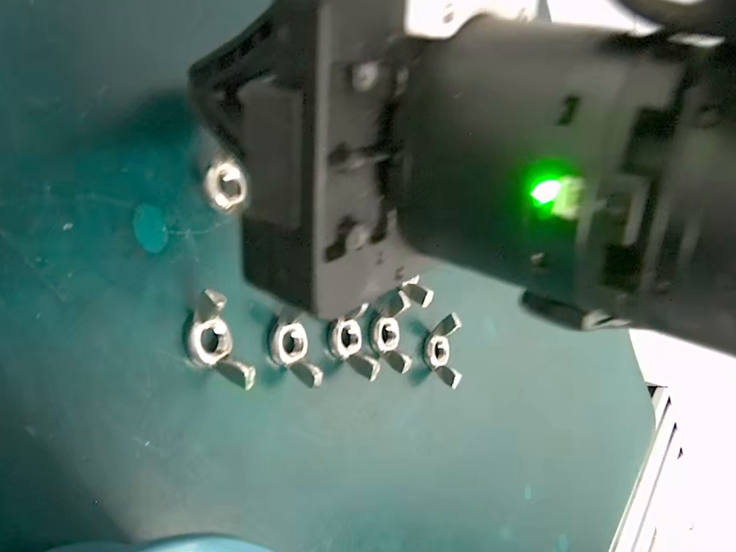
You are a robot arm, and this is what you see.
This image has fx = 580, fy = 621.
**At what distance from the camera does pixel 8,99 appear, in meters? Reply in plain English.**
In camera coordinates, pixel 8,99 has a depth of 0.167 meters.

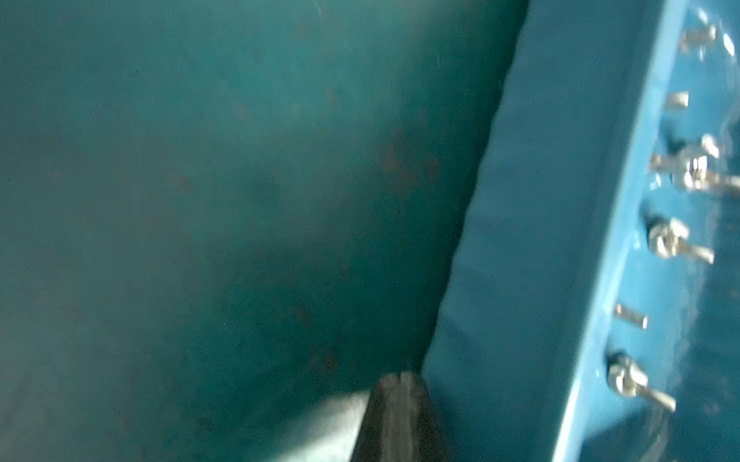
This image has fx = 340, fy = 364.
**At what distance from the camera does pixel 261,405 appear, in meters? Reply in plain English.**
In camera coordinates, pixel 261,405 has a depth of 0.105 meters.

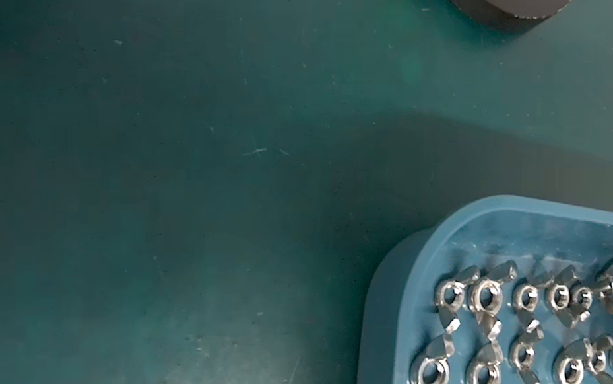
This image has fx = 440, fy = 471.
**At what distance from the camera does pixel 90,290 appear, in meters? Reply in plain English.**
In camera coordinates, pixel 90,290 has a depth of 0.184 meters.

